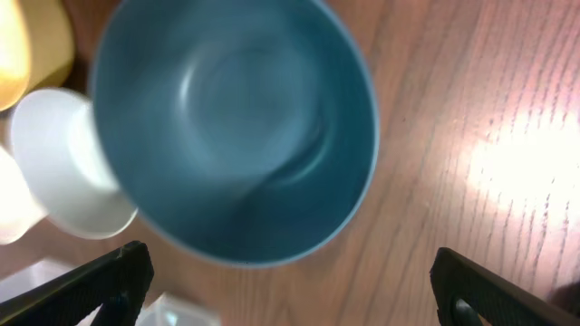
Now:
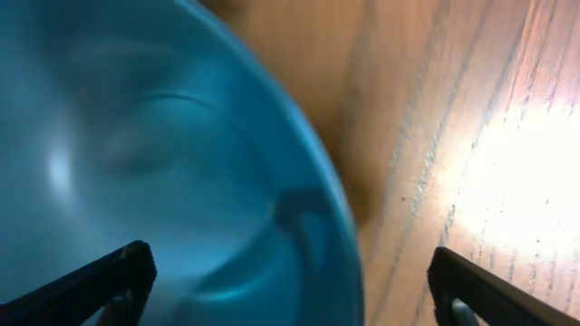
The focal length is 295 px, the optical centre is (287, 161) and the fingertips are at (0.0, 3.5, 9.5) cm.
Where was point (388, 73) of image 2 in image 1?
[399, 39]
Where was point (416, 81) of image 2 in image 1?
[415, 45]
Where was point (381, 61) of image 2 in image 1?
[395, 30]
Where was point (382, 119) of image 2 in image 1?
[393, 68]
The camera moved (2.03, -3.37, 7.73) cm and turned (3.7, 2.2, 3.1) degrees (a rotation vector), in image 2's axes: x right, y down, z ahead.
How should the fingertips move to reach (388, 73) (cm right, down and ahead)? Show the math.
In image 1: (399, 39)
Lens distortion: small, but there's too little parallax to triangulate reliably
Depth by eye ≈ 10.7 cm
Right of the camera = (x − centre x) × depth / focal length = (388 − 287) × 10.7 / 295 = 3.7 cm
Down from the camera = (y − centre y) × depth / focal length = (73 − 161) × 10.7 / 295 = -3.2 cm
Offset = (right, down, depth) − fingertips = (3.7, -3.2, 10.7) − (0.0, 3.5, 9.5) = (3.7, -6.7, 1.2) cm
Between the fingers? no
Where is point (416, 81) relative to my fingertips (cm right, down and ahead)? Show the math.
In image 1: (415, 45)
Lens distortion: small, but there's too little parallax to triangulate reliably
Depth by eye ≈ 10.6 cm
Right of the camera = (x − centre x) × depth / focal length = (416 − 287) × 10.6 / 295 = 4.6 cm
Down from the camera = (y − centre y) × depth / focal length = (81 − 161) × 10.6 / 295 = -2.9 cm
Offset = (right, down, depth) − fingertips = (4.6, -2.9, 10.6) − (0.0, 3.5, 9.5) = (4.6, -6.4, 1.1) cm
Between the fingers? no
